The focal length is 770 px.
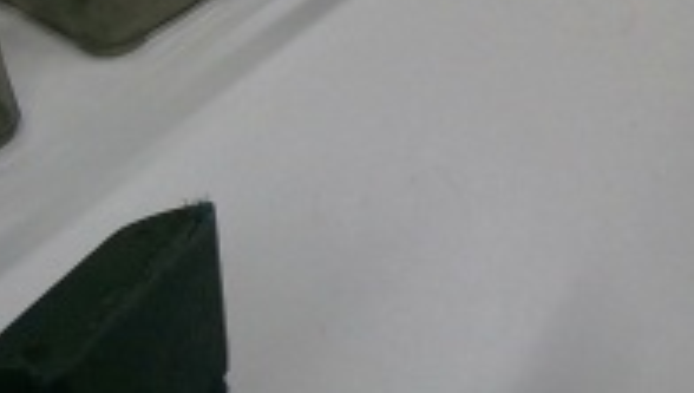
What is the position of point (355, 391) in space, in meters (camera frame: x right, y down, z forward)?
(0.002, 0.040, 0.159)

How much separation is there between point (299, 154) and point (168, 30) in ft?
0.209

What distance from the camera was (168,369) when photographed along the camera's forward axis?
0.276 ft

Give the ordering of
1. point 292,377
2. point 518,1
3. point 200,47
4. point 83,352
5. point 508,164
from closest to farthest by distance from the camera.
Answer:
point 83,352, point 292,377, point 508,164, point 200,47, point 518,1

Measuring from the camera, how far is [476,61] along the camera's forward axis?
0.235 m

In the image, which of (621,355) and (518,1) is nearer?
(621,355)

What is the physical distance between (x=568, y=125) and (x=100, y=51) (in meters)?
0.134

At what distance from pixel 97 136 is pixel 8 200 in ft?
0.089

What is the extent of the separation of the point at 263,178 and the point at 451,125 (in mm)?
55

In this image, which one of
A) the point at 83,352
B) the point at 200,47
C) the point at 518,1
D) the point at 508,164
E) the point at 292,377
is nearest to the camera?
the point at 83,352

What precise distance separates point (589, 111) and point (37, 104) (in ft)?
0.501

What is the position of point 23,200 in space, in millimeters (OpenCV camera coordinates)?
(-74, 1, 190)

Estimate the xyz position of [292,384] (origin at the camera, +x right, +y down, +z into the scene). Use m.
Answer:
(-0.011, 0.039, 0.160)

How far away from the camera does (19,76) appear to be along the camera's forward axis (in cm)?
21.9

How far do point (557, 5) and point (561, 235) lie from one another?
10.4cm

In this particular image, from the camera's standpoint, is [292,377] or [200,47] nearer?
[292,377]

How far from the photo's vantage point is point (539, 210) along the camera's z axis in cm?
19.5

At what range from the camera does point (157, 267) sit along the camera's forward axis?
8.2 centimetres

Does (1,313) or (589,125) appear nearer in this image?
(1,313)

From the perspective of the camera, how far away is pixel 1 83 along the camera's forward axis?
19.4 cm

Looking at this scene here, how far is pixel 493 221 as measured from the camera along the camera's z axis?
7.54 inches

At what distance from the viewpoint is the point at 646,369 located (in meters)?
0.165

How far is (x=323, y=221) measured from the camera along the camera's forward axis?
0.620 feet
